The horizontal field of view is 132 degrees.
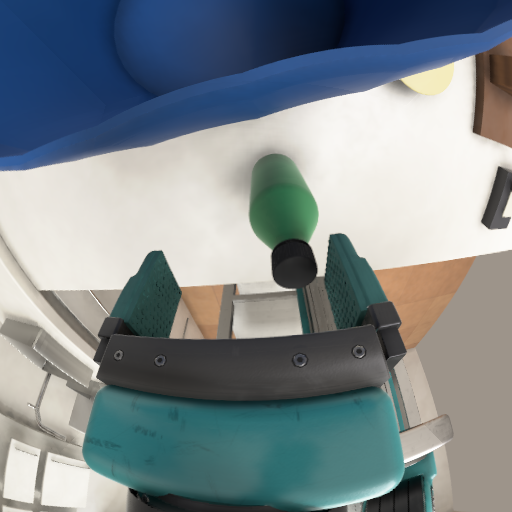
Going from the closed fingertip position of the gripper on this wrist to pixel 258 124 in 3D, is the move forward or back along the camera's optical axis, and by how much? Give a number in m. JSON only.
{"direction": "forward", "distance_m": 0.098}

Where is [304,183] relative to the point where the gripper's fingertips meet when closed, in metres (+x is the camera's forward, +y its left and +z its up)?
(0.054, -0.048, 0.070)

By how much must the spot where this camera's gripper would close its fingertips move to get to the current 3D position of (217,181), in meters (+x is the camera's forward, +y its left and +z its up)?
(0.144, 0.045, 0.103)

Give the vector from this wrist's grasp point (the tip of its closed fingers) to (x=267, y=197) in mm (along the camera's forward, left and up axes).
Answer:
(32, -14, 51)

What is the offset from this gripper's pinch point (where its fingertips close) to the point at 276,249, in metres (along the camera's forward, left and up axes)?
(0.005, -0.018, 0.011)

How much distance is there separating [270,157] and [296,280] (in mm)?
163

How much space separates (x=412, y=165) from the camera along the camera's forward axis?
247 millimetres

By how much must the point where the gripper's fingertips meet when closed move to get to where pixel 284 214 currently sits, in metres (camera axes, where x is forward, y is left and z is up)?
(0.021, -0.025, 0.035)

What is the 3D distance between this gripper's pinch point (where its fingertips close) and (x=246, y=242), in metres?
0.21

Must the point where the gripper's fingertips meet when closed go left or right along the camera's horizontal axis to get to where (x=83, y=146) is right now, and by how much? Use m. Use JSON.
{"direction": "left", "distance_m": 0.025}

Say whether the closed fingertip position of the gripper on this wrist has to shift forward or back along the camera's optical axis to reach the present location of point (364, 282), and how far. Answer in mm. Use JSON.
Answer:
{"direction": "back", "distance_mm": 47}

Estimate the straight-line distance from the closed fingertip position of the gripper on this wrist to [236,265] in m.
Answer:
0.24

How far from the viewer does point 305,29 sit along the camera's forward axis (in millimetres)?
147

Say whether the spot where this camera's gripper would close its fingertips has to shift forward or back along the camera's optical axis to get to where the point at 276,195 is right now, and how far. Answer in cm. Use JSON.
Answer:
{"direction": "forward", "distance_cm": 3.0}

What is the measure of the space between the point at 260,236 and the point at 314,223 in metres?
0.04

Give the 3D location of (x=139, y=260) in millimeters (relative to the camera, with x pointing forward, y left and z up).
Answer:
(362, 209, -8)

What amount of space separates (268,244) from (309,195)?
0.05 metres

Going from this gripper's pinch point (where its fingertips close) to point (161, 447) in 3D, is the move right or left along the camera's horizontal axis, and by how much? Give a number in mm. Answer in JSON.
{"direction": "left", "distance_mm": 19}

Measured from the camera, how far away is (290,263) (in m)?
0.12

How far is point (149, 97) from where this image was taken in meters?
0.17
